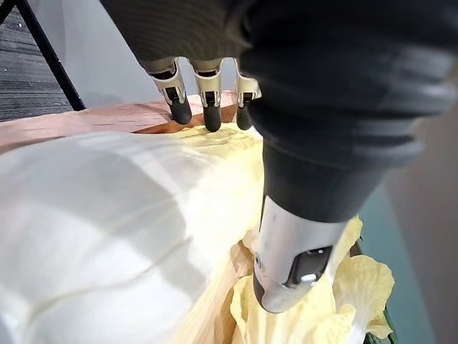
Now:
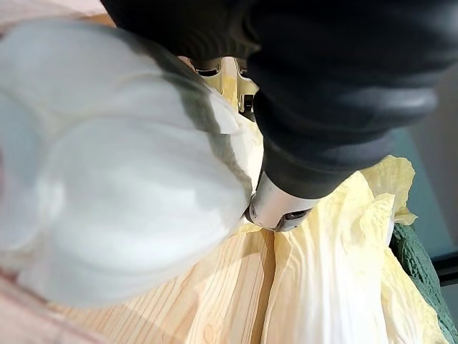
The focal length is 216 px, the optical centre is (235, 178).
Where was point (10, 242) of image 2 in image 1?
out of view
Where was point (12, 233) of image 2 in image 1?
out of view
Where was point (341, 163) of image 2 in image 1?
on the gripper
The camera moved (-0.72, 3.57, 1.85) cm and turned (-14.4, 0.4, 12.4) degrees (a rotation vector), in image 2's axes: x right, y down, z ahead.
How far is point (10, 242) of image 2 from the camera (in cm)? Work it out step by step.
Same point in image 1: out of view, so can't triangulate
Estimated depth ≈ 8.6 cm
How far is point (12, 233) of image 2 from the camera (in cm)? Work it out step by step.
Same point in image 1: out of view, so can't triangulate
Estimated depth ≈ 8.4 cm
